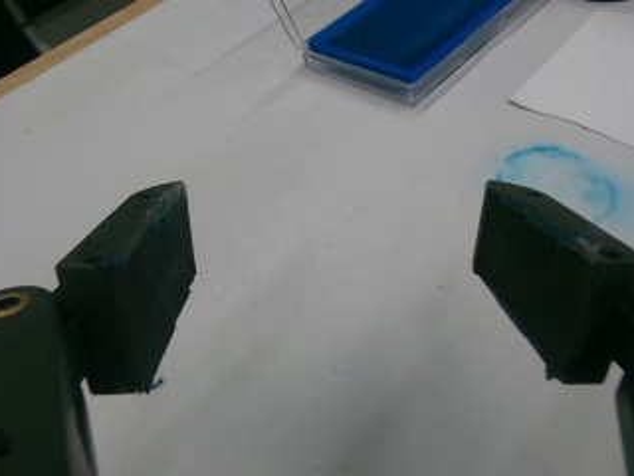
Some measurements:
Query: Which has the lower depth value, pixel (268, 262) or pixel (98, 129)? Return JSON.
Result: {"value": "pixel (268, 262)"}
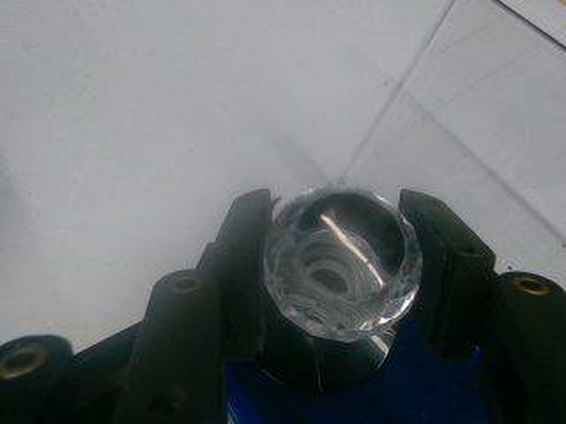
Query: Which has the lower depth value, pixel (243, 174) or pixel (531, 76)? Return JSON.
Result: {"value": "pixel (243, 174)"}
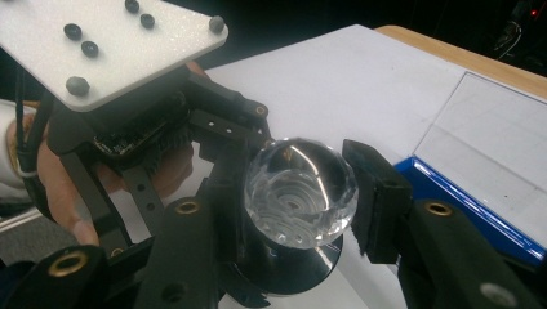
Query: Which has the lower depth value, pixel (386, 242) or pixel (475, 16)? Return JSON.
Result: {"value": "pixel (386, 242)"}
